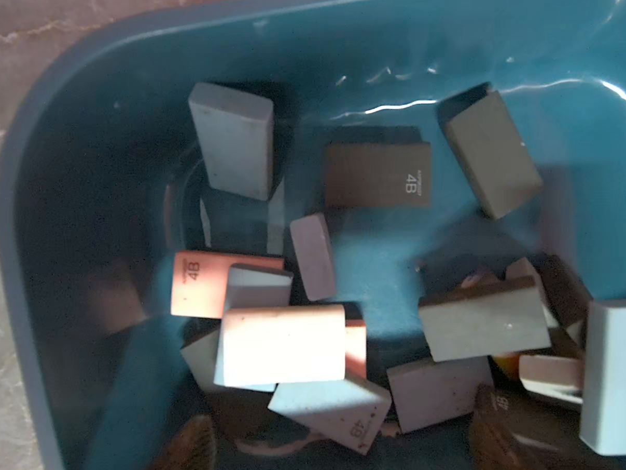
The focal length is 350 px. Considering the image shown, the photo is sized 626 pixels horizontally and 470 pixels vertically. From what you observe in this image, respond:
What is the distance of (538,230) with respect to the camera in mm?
150

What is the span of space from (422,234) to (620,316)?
0.242 ft

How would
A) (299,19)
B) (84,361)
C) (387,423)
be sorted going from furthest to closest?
(387,423)
(84,361)
(299,19)

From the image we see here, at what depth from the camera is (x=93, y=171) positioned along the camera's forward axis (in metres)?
0.115

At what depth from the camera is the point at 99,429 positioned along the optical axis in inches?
4.41

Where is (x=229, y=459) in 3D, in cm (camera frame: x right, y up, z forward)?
(-3.5, -8.9, 15.2)

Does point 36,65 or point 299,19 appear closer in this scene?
point 299,19

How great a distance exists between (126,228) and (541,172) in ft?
0.566

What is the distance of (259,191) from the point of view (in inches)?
5.73

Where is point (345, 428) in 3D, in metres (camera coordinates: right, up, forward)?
(0.014, -0.074, 0.142)

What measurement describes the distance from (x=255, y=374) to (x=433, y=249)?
89 mm

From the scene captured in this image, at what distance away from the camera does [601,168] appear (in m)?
0.146

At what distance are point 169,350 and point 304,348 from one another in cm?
6.1

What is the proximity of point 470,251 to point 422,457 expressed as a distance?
0.276 feet

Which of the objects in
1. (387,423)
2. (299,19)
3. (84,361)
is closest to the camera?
(299,19)

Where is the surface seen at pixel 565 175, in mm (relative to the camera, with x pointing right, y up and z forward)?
(113, 25, 147)

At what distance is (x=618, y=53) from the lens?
0.125 m

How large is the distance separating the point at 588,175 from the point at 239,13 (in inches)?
6.11

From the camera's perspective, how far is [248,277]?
0.454 ft

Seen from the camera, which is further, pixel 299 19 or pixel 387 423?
pixel 387 423

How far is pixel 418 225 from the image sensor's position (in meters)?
0.153

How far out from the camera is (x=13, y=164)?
9.3 cm

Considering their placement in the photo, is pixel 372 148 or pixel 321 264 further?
pixel 372 148
